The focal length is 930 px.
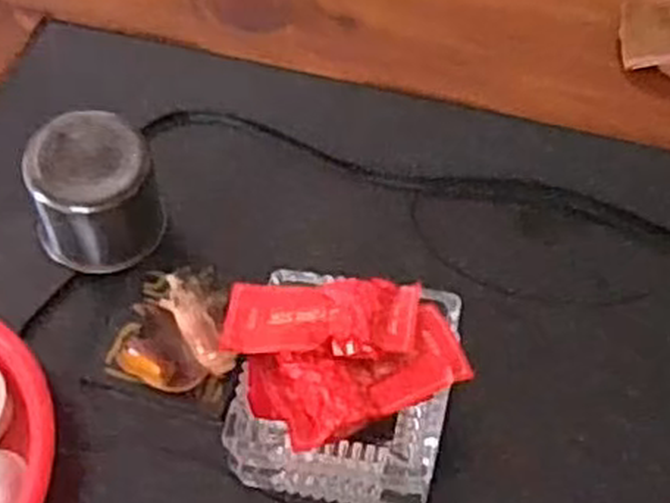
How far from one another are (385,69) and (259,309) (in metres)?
0.27

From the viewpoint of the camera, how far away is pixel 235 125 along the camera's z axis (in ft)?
2.40

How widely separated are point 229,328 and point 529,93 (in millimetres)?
320

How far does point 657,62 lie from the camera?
69.9cm

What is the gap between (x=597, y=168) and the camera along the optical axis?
0.69 meters

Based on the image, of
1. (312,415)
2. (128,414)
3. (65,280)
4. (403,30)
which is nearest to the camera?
(312,415)

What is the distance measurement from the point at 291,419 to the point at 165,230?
0.761 feet

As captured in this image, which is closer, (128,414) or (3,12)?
(128,414)

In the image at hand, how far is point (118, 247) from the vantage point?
66.2cm

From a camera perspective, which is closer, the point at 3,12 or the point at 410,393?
the point at 410,393

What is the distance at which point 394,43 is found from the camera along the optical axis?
750 mm

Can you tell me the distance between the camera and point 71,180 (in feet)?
2.03

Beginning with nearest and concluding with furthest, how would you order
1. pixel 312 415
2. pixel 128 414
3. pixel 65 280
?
1. pixel 312 415
2. pixel 128 414
3. pixel 65 280

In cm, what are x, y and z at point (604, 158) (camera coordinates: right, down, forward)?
(20.3, -7.1, 69.2)

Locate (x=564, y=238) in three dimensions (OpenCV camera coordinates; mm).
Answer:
(166, -9, 664)

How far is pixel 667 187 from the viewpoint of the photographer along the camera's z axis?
0.67 m

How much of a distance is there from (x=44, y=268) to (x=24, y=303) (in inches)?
1.21

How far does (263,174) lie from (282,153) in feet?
0.07

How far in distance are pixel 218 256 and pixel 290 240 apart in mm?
54

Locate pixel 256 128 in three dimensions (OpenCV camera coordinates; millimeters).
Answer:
(-61, -95, 732)

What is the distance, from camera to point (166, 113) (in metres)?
0.73

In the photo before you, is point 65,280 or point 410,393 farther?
point 65,280

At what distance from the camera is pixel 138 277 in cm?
67.7
